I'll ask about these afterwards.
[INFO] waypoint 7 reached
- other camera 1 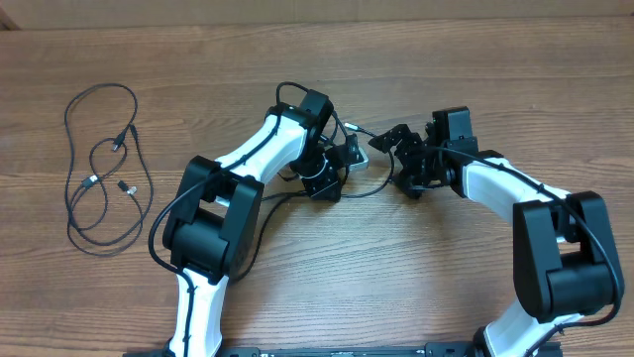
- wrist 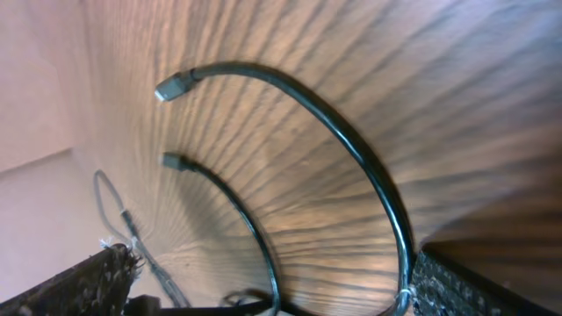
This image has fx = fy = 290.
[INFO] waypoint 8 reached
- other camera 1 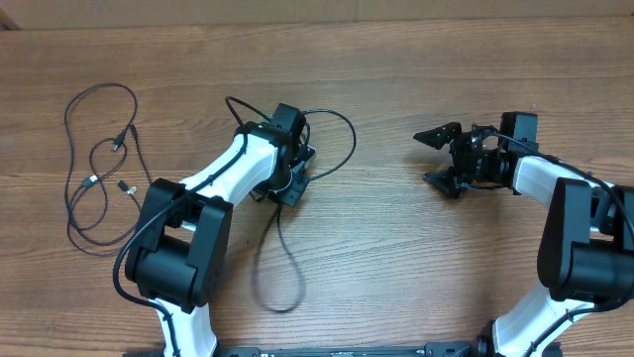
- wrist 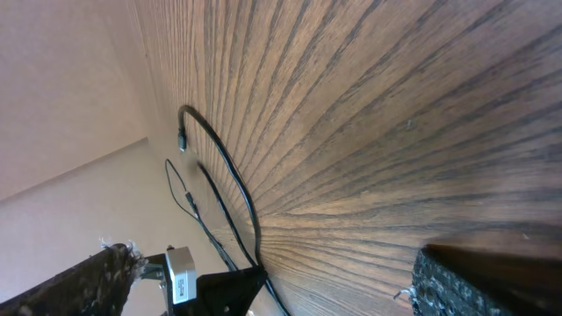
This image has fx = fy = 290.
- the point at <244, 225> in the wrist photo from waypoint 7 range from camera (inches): 7.2
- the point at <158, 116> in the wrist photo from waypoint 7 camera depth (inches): 8.0
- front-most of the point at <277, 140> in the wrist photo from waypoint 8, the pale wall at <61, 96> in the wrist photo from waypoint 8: point at <277, 140> in the wrist photo from waypoint 8
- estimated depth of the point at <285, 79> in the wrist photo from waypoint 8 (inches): 4.4
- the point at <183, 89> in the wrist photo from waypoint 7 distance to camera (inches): 6.3
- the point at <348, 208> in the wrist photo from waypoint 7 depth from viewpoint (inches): 4.4
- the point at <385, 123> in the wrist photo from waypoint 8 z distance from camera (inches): 3.2
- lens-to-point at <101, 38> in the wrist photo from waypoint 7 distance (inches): 8.5
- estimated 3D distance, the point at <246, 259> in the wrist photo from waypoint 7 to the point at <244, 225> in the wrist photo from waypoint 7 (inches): 1.5
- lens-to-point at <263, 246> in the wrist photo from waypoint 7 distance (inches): 6.9
